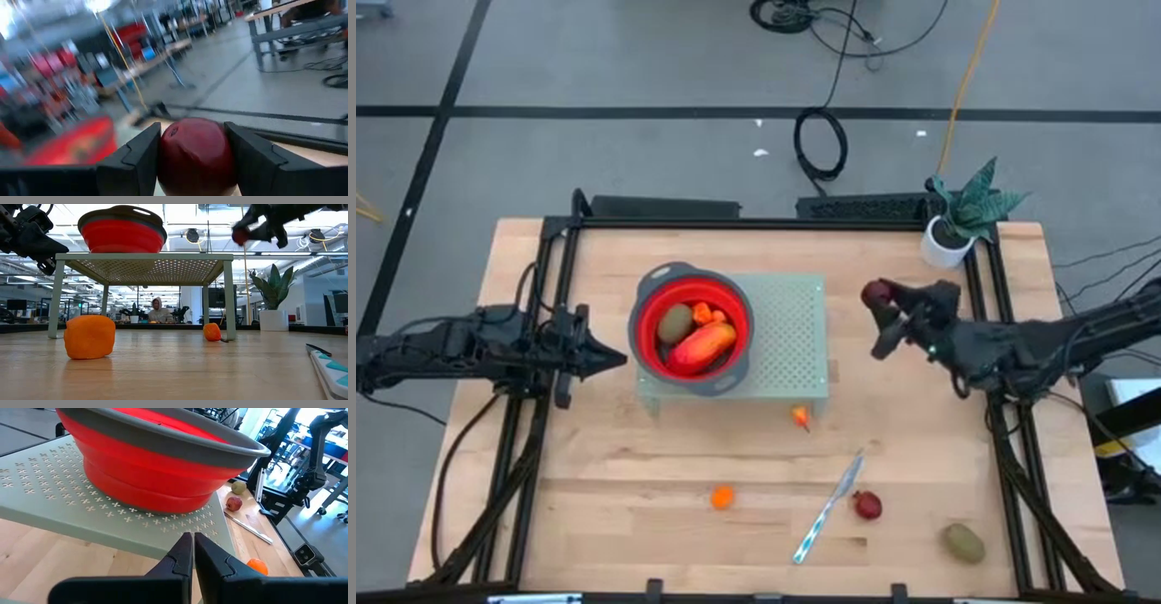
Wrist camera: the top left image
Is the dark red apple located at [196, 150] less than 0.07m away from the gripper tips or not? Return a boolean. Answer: true
